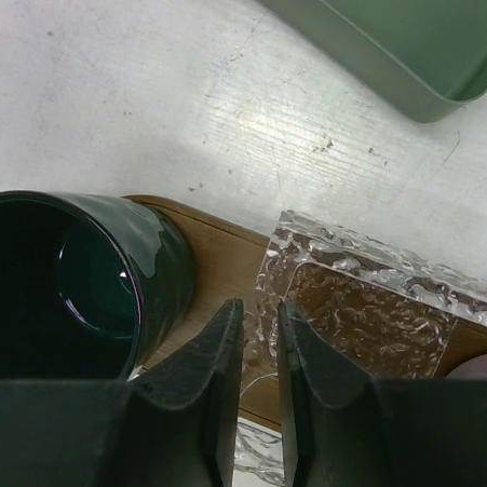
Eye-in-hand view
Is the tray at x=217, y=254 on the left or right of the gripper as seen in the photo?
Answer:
Left, I think.
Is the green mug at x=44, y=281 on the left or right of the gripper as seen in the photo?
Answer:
Left, I think.
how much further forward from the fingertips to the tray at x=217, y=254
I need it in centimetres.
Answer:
6.9 cm from the fingertips.
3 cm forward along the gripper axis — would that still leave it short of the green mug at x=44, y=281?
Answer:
Yep.
